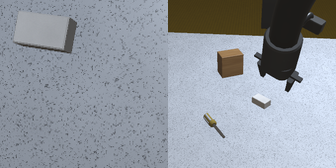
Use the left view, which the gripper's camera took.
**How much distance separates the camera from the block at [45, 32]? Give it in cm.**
Roughly 29.3 cm from the viewpoint.

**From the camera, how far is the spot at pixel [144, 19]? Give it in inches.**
I'd say 11.3 in.

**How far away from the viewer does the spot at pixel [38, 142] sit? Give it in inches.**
Around 12.2 in.

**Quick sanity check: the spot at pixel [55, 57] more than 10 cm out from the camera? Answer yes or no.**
Yes

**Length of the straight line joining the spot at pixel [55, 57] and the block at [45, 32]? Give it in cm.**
2.7 cm or so.

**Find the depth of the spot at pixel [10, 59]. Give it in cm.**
It's 32.4 cm away.

